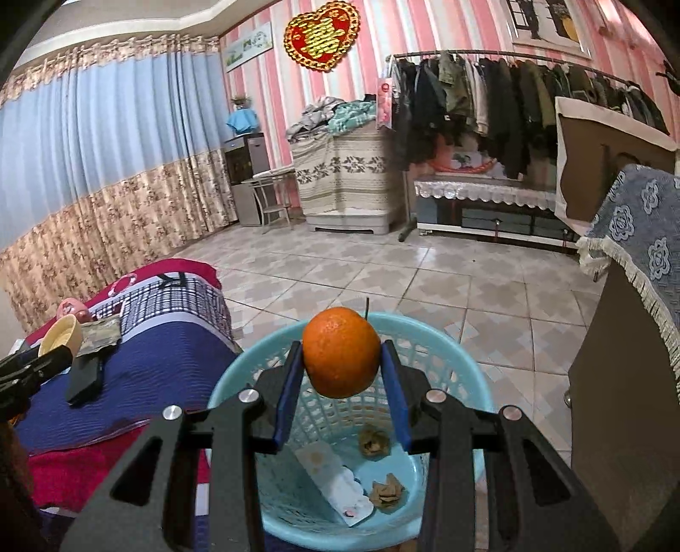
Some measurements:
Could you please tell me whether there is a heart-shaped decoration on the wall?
Yes, there is a heart-shaped decoration on the wall.
Depth of the clothes rack seen at (510, 98) from the viewer? Reply in plain English.
The camera is 38.7 inches from the clothes rack seen at (510, 98).
What distance separates the basket seen at (238, 382) from the camera? Reply in plain English.
Close to 9.4 inches.
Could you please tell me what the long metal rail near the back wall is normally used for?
Hanging clothes.
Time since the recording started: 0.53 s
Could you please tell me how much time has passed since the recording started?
0.53 s
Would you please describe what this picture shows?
A gripper holds an orange fruit above a light blue plastic basket in a tiled room with striped walls, curtains and hanging clothes.
How far into the scene is the white wrapper seen at (336, 484), counting from the camera? Reply in plain English.
Close to 11.2 inches.
Let me check the distance from the basket seen at (238, 382) to the clothes rack seen at (510, 98). Reply in plain English.
Close to 68.1 inches.
